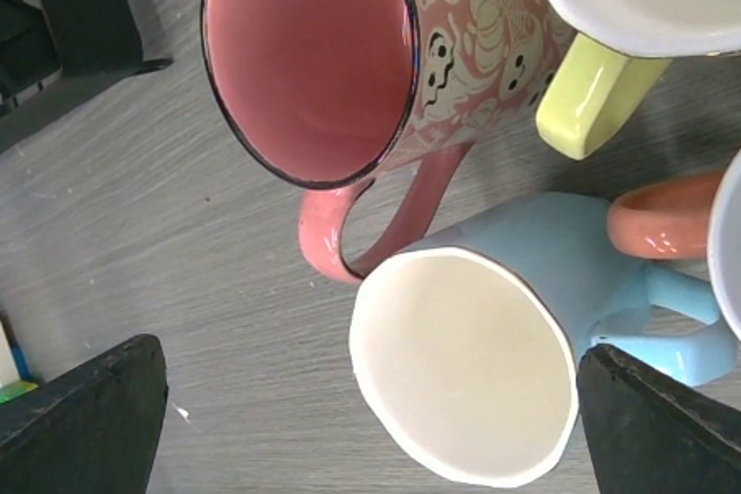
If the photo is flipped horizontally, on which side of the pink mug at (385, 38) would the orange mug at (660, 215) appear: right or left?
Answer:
Left.
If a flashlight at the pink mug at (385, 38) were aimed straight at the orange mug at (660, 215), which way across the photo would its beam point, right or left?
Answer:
Right.
